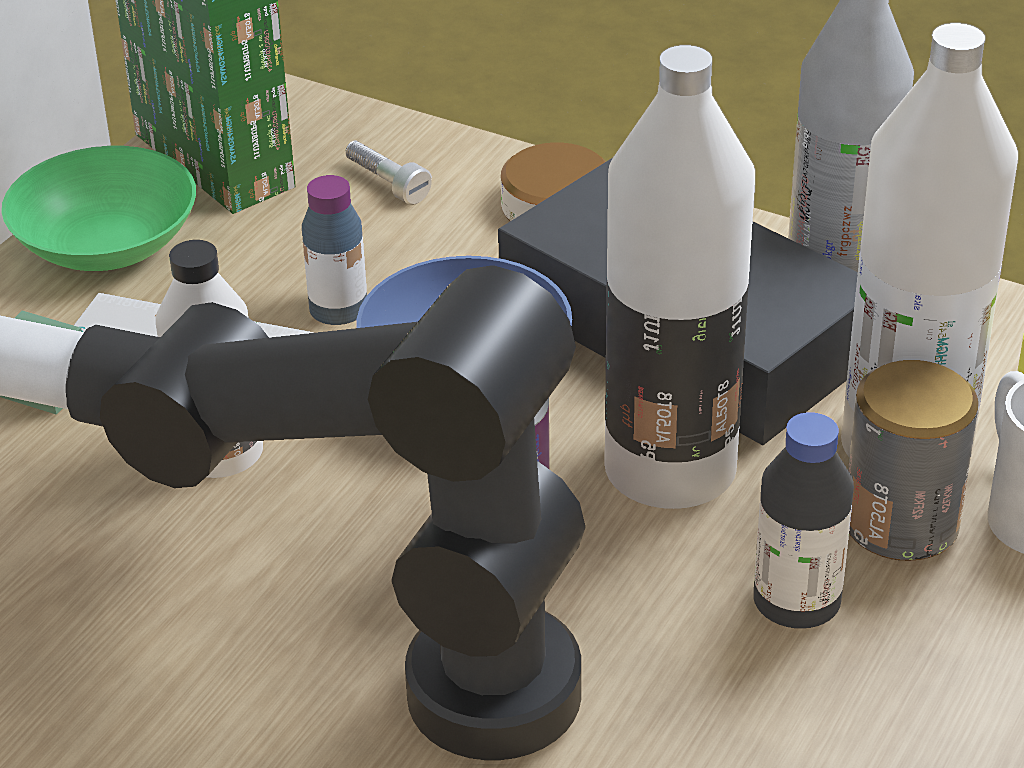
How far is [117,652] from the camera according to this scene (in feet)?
4.370

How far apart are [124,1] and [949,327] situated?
71.1 centimetres

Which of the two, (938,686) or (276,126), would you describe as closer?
(938,686)

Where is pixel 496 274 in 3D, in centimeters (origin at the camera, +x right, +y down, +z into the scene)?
(-0.8, -5.7, 114.6)

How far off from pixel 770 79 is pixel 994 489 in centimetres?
211.6

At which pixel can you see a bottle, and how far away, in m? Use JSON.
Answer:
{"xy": [333, 252], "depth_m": 1.541}

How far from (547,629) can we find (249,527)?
23.4 centimetres

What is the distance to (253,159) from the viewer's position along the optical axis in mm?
1677

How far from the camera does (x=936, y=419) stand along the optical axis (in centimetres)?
131.9

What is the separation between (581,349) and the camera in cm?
155.4

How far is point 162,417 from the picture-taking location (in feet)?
4.229

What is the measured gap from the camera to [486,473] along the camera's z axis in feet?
3.678

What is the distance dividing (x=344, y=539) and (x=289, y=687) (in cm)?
13.1

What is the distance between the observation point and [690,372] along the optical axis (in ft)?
4.435

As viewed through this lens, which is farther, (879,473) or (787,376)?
(787,376)

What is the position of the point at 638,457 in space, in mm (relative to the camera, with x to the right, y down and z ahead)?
(81, 47, 1405)

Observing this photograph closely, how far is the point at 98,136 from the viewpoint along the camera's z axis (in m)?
2.015

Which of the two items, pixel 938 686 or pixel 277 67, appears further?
pixel 277 67
